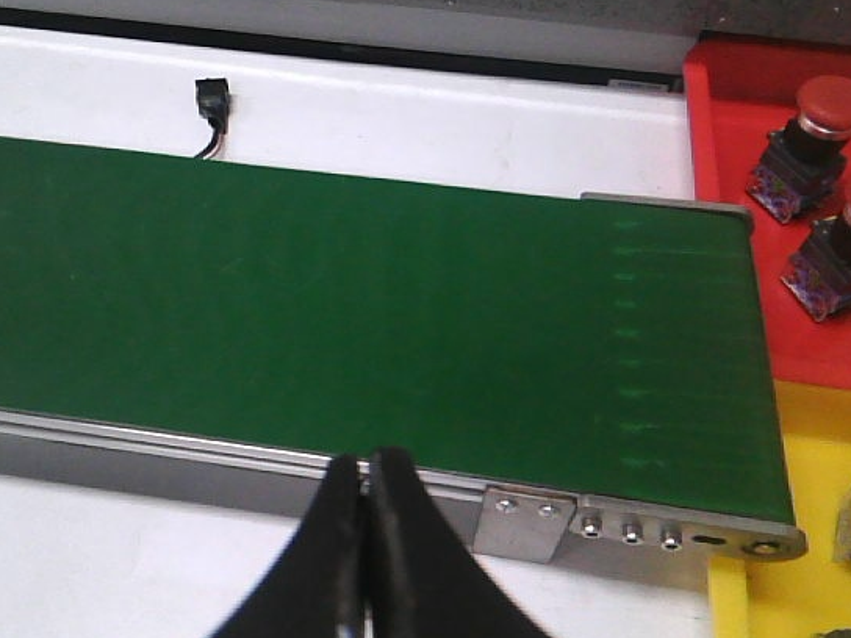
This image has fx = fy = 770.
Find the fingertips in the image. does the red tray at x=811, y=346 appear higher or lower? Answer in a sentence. The red tray at x=811, y=346 is higher in the image.
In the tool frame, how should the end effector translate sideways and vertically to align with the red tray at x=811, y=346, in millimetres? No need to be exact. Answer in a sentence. Move 222 millimeters right and 89 millimeters down.
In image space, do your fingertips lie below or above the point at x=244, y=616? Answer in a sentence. In the shot, the fingertips are above the point at x=244, y=616.
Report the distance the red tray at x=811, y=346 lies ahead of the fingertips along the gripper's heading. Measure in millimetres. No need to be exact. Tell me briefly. Approx. 266 millimeters.
